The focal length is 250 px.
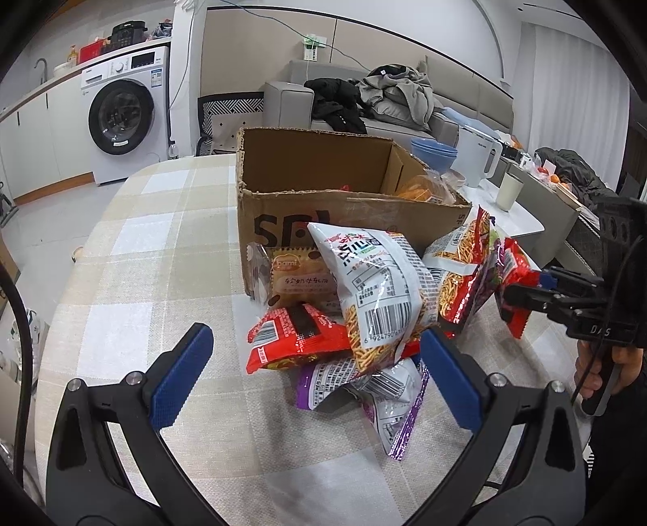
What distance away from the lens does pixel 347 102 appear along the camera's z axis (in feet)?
5.51

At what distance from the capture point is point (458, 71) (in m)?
2.23

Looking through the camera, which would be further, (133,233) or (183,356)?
(133,233)

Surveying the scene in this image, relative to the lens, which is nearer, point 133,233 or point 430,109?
point 133,233

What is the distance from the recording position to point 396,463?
13.6cm

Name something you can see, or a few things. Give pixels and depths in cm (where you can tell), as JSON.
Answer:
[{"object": "purple packet", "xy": [364, 389]}, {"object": "white kettle", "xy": [481, 158], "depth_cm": 92.3}, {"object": "red packet", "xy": [295, 336]}, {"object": "open cardboard box", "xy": [324, 202], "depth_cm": 17.9}, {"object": "white noodle-snack packet", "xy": [380, 291]}, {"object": "cup", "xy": [508, 190], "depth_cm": 82.5}]

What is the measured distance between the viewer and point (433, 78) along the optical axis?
2.27m

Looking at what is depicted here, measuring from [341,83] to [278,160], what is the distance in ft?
5.91

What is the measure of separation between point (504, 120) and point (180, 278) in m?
4.80

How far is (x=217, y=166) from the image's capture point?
0.50 m

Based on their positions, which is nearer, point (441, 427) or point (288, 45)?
point (441, 427)

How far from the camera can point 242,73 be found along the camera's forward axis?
193.7 cm

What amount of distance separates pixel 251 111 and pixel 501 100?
3.83 metres

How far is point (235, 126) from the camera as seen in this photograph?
7.297 ft

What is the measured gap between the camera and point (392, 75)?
1862 millimetres

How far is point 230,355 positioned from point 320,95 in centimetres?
191.7

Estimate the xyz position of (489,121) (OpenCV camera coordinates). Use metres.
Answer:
(2.692, -2.081, 2.773)

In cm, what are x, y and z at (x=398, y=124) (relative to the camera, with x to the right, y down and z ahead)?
(75.2, -120.2, 196.9)
